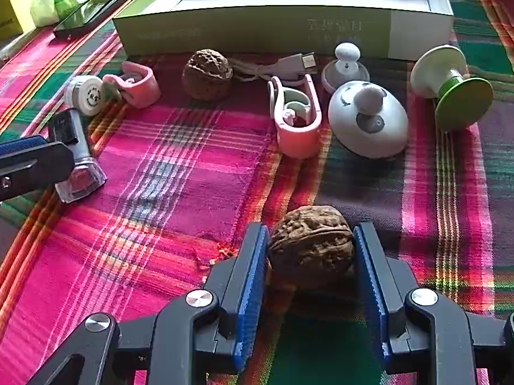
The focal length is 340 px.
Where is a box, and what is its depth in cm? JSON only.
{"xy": [282, 32], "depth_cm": 20.5}
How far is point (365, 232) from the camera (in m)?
0.108
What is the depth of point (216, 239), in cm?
13.4
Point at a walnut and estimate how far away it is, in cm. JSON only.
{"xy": [313, 247], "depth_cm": 10.4}
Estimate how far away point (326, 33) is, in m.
0.200
